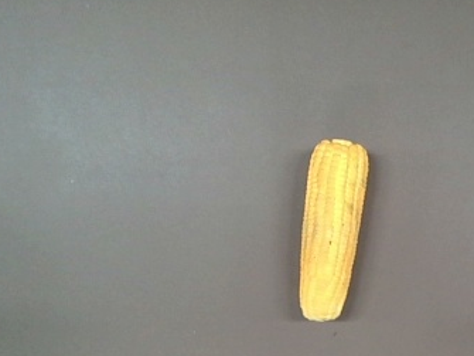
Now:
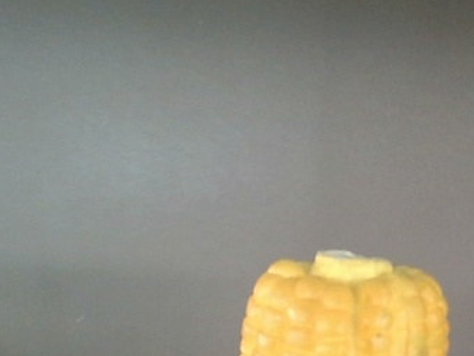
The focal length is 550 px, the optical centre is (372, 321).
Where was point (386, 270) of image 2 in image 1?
moved
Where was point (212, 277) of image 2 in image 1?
[187, 139]
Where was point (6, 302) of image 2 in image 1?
[8, 169]
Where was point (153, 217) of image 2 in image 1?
[135, 89]
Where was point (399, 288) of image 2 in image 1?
moved
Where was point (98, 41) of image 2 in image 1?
out of view
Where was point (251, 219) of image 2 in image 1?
[217, 88]
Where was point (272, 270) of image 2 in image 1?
moved
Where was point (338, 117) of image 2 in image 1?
[285, 0]
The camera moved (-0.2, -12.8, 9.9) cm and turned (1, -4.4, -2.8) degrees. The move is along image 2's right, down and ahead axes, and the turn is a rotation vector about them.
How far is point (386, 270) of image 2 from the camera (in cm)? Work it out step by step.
Match in image 1: it moved, so can't triangulate
Estimated depth ~ 12.2 cm
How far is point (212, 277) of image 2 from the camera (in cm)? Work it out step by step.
Match in image 1: (187, 139)
Lens distortion: small
Corrected for the turn = (187, 139) rotated by (-1, 4.4, 2.8) degrees = (242, 146)
Shift in y = 146 - 277 = -131 px
Pixels from centre = 146 - 321 = -175 px
Depth = (focal length * move down - pixels from centre * move ahead) / shift = (550 * (-12.8) - (-175) * 9.9) / (-131) = (-7040 - (-1732.5)) / (-131) = -5307.5 / (-131) = 40.5 cm
